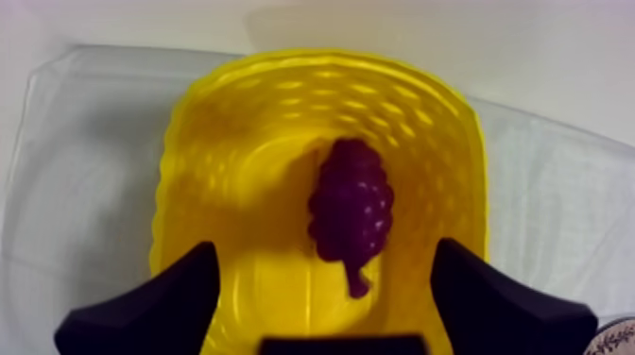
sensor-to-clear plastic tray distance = 29 cm
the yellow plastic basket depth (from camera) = 29 cm
